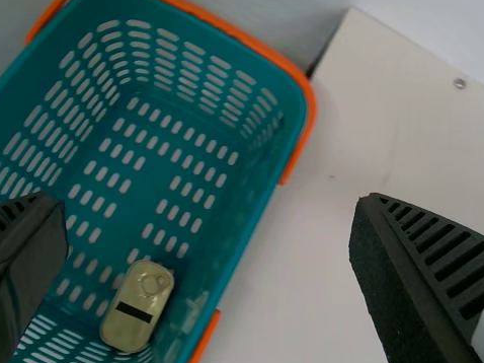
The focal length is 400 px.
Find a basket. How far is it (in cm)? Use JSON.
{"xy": [63, 174], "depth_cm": 50.7}
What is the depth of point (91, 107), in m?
0.499
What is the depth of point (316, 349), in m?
0.389
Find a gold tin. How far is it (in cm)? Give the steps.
Location: (137, 305)
Endpoints: (116, 296), (159, 316)
Size in the image = √((159 − 116)² + (316 − 296)²) = 47 px
Actual size ≈ 5.5 cm
Distance from the camera = focal length × actual size ÷ size in the image = 400 × 5.5 ÷ 47 = 46.8 cm
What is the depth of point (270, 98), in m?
0.452
